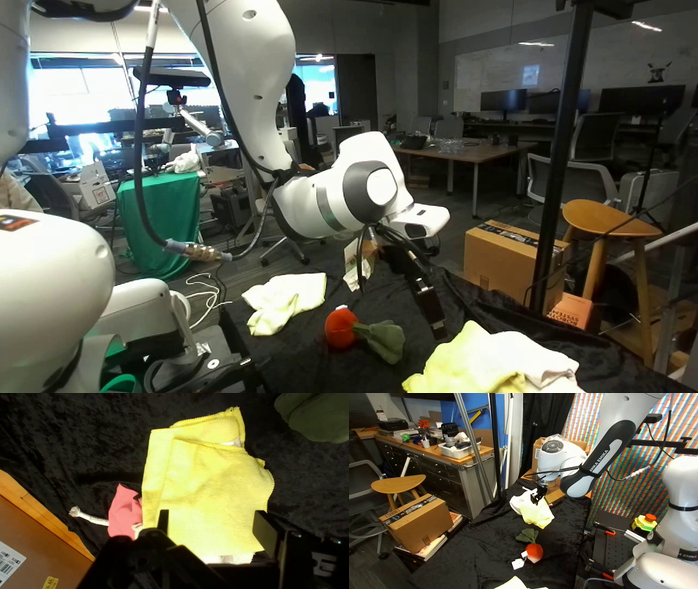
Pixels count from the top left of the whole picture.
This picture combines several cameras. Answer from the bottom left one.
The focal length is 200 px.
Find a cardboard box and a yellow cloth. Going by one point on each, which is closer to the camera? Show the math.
Cardboard box: at (40, 545), depth ≈ 47.8 cm
Yellow cloth: at (207, 482), depth ≈ 26.9 cm
Compare the depths: 26.9 < 47.8
Answer: yellow cloth
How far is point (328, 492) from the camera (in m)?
0.290
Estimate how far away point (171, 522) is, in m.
0.277
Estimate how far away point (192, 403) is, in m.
0.261
